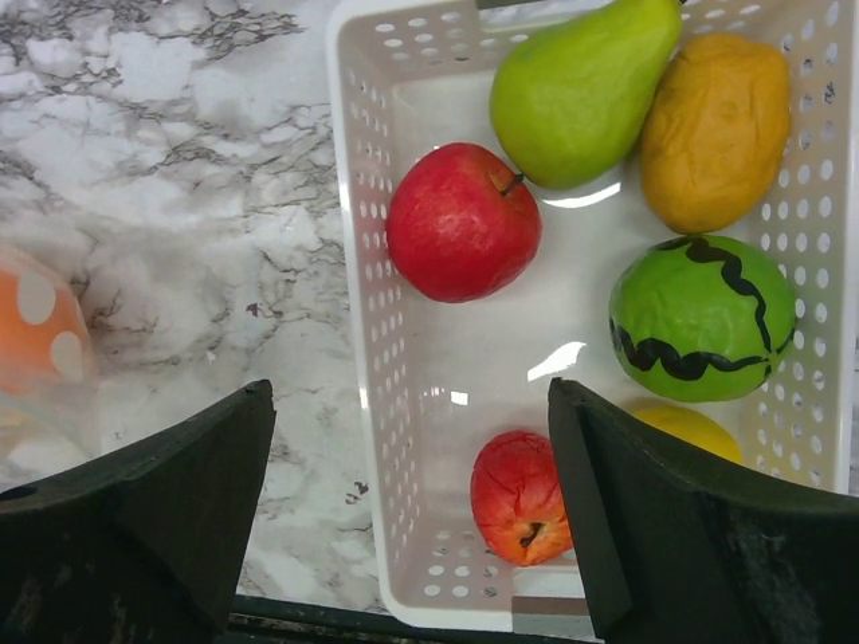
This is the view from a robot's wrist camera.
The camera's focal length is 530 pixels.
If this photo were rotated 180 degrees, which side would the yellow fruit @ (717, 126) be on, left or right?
Left.
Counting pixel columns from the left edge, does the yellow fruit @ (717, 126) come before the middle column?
No.
